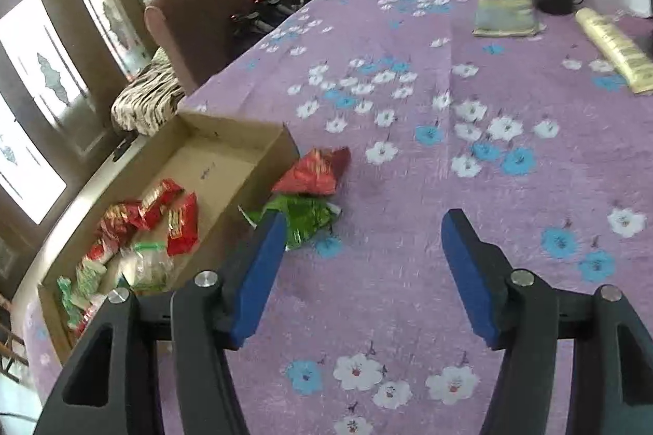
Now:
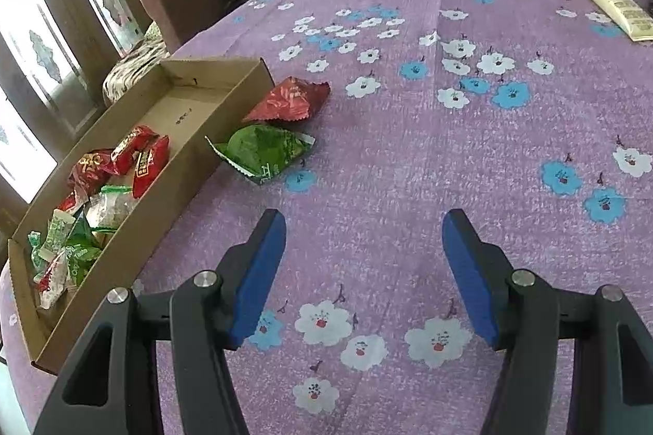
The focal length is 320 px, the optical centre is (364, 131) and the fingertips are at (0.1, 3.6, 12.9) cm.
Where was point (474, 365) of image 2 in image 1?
[482, 402]
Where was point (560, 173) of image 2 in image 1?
[559, 239]
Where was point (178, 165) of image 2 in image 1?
[213, 233]
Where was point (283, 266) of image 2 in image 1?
[320, 324]
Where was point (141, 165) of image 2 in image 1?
[174, 226]
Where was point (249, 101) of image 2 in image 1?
[276, 169]
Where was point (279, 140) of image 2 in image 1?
[308, 209]
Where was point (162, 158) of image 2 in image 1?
[193, 218]
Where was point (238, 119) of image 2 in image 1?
[268, 188]
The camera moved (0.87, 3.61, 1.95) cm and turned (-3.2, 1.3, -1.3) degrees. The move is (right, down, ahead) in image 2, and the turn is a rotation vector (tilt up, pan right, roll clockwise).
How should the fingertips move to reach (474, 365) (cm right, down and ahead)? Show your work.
Same point in image 1: (482, 402)
Lens distortion: too large to triangulate
Estimated depth ≈ 9.5 cm
Right of the camera ≈ 4.3 cm
Down from the camera ≈ 9.1 cm
From the fingertips = (right, down, depth) - fingertips = (4.3, 9.1, 9.5) - (0.1, 3.6, 12.9) = (4.2, 5.5, -3.4) cm
Between the fingers? no
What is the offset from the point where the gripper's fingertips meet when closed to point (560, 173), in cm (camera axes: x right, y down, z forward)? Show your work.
Same point in image 1: (559, 239)
Lens distortion: too large to triangulate
Estimated depth ≈ 14.4 cm
Right of the camera ≈ 10.3 cm
Down from the camera ≈ 2.2 cm
From the fingertips = (right, down, depth) - fingertips = (10.3, 2.2, 14.4) - (0.1, 3.6, 12.9) = (10.2, -1.4, 1.5) cm
Between the fingers? no
